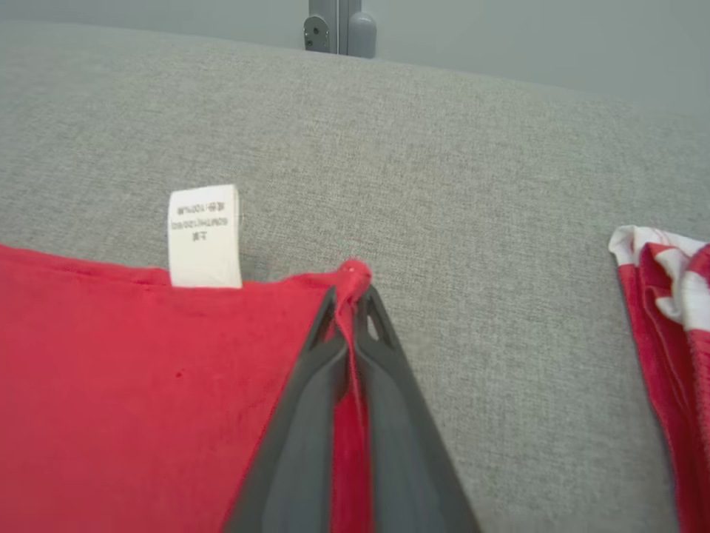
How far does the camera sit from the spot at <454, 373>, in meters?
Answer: Depth: 0.131 meters.
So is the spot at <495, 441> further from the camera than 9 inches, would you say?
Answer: No.
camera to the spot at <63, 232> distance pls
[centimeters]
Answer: It's roughly 14.7 centimeters from the lens.
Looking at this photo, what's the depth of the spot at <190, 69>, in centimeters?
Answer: 21.6 centimeters, roughly.
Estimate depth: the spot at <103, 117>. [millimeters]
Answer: It's 186 millimeters away.
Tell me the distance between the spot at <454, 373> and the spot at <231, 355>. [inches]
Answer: They're about 3.1 inches apart.
